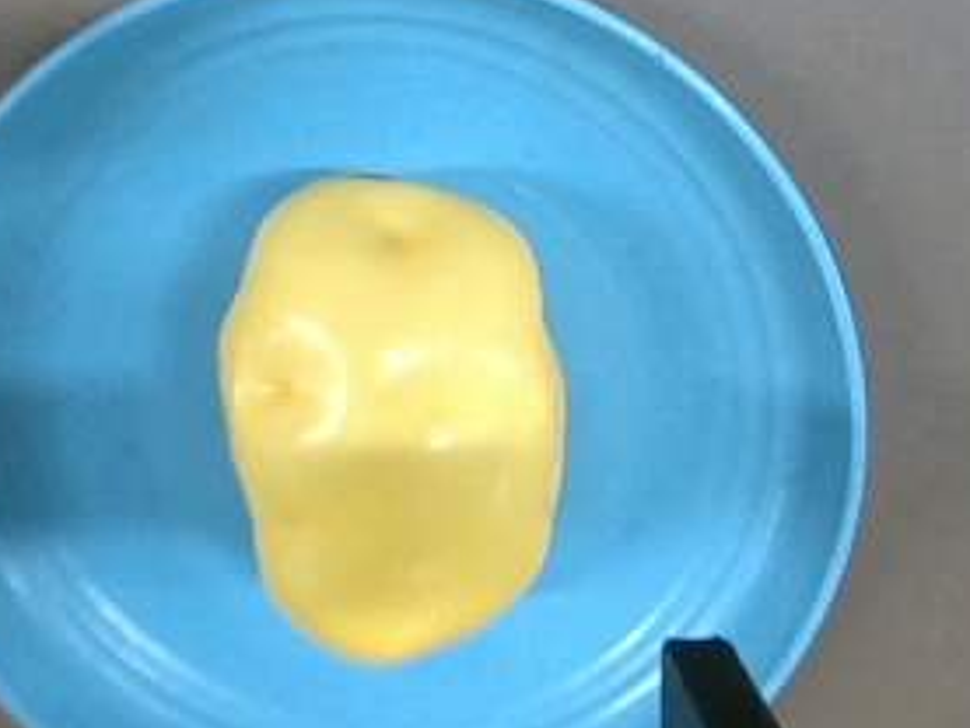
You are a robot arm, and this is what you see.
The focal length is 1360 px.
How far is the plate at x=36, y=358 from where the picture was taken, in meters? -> Depth: 0.290 meters.
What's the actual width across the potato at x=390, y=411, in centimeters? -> Best guess: 6.1 centimeters.
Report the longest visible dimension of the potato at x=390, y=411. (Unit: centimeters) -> It comes to about 8.8 centimeters.
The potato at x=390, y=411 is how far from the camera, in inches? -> Around 9.3 inches.
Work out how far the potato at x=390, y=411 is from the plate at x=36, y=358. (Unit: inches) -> approx 3.6 inches
